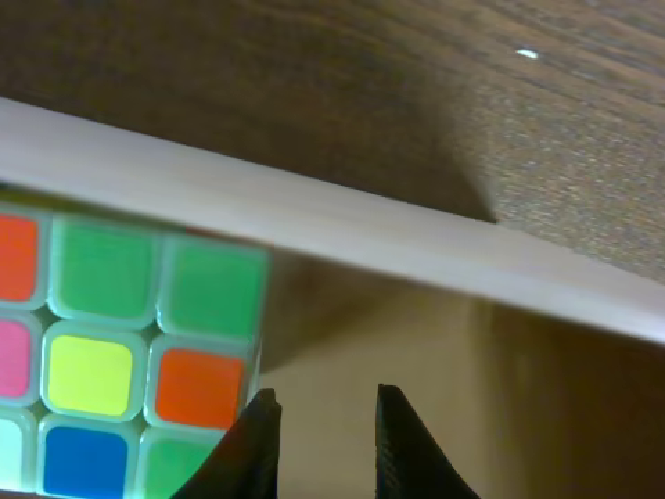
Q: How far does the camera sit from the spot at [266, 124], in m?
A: Close to 0.130 m.
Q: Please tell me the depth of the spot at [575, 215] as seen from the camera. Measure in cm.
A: The camera is 14.3 cm from the spot at [575, 215].
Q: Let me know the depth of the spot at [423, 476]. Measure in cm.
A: Roughly 6.1 cm from the viewpoint.
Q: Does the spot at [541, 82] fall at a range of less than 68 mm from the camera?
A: no
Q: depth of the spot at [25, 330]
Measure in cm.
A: It's roughly 9.6 cm from the lens.
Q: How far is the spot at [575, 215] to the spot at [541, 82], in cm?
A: 4.2 cm or so.
